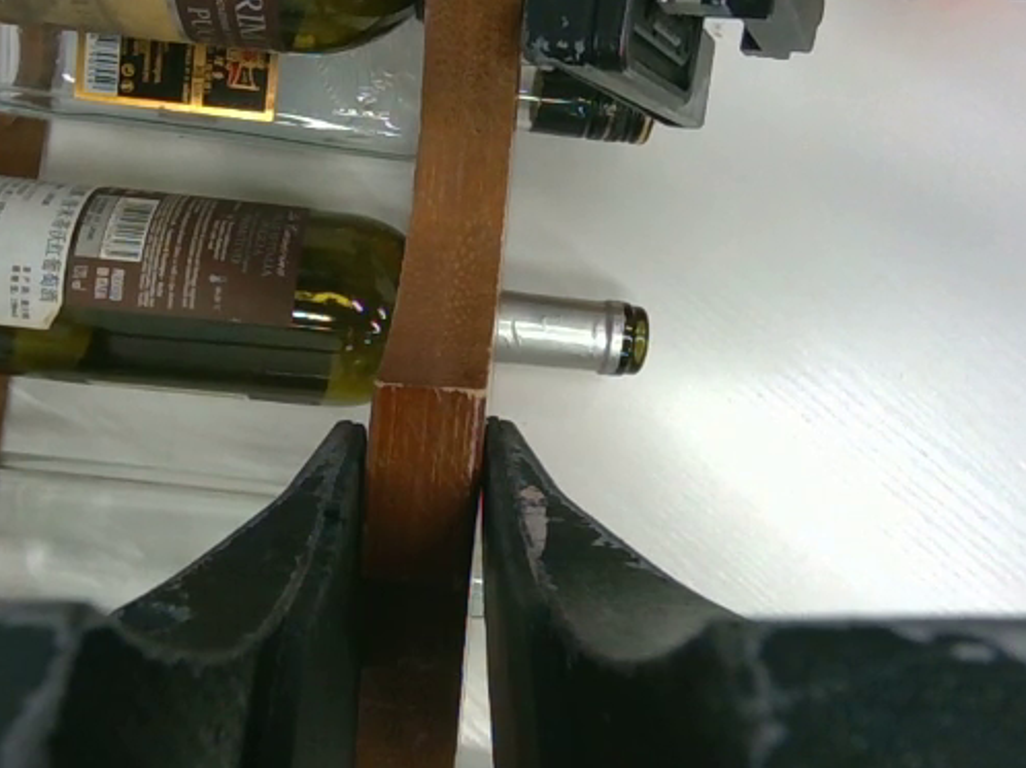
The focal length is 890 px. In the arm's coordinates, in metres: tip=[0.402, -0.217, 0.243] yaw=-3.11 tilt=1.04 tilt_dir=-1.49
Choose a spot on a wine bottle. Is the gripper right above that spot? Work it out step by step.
Wine bottle: pixel (340, 101)
Going straight down, the gripper lands at: (476, 451)
Offset right in the image ~ -0.044 m
Offset up in the image ~ 0.122 m
Image right, in the arm's axes = (cos(yaw), sin(yaw)) = (cos(-3.11), sin(-3.11)) = (-1.000, -0.032)
Image up, in the arm's axes = (-sin(yaw), cos(yaw)) = (0.032, -1.000)
Move = offset right * image right + offset up * image up = -0.044 * (-1.000, -0.032) + 0.122 * (0.032, -1.000) = (0.048, -0.121) m
Goal = tip + move = (0.402, -0.217) + (0.048, -0.121) = (0.450, -0.338) m
Distance to move = sqrt(0.048**2 + (-0.121)**2) = 0.130 m
Lined up (within 0.02 m)? 0.130 >= 0.02, so no
